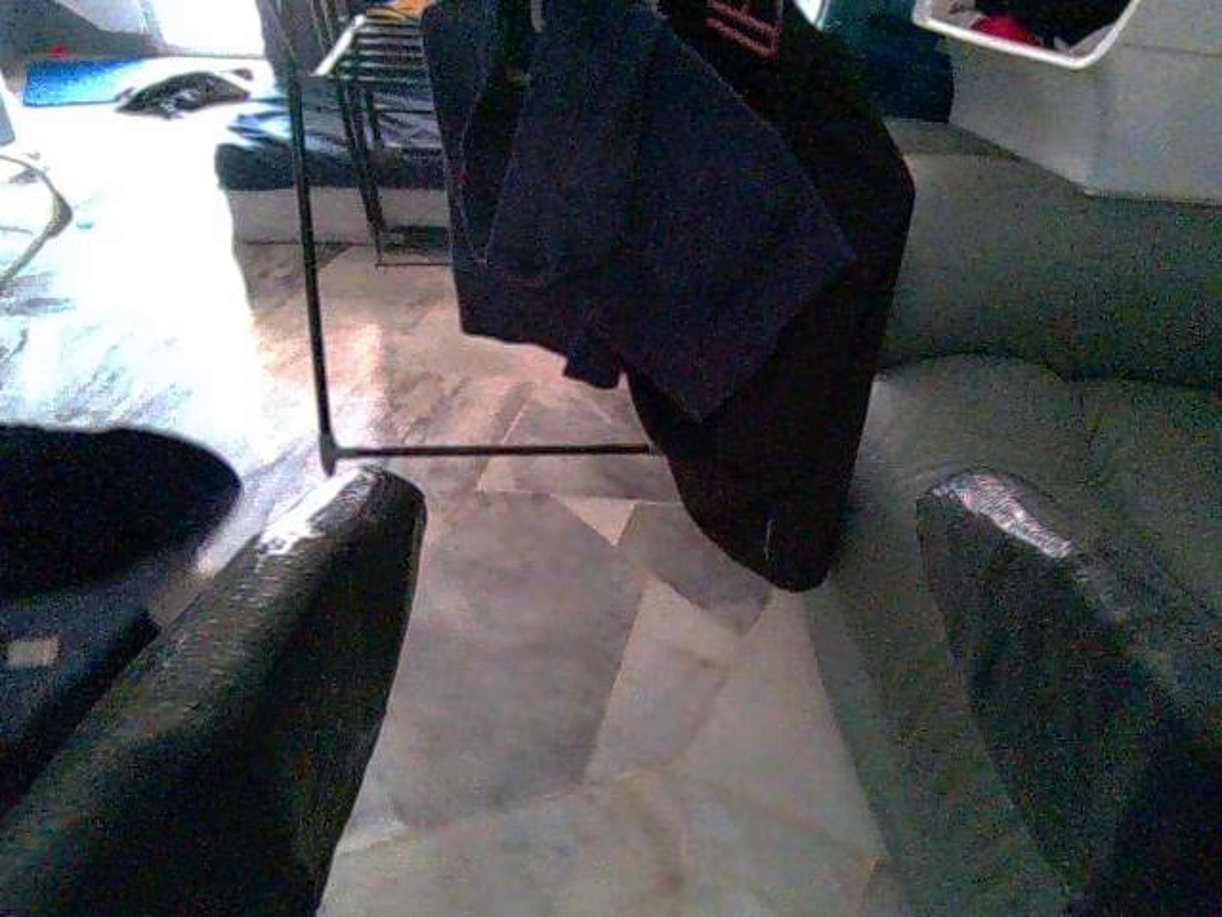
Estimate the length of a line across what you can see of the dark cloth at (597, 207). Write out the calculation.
Physical size ≈ 35.9 cm
Edges: (425, 50), (765, 361)
Size in the image = √((765 − 425)² + (361 − 50)²) = 461 px
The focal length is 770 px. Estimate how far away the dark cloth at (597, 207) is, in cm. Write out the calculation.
Depth = focal length × physical size / size in the image = 770 × 35.9 / 461 = 60.0 cm
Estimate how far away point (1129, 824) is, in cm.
6.3
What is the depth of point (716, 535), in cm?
76.3
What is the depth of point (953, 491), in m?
0.092
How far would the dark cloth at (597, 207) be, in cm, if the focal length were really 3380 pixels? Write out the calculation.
Depth = focal length × physical size / size in the image = 3380 × 35.9 / 461 = 263.2 cm
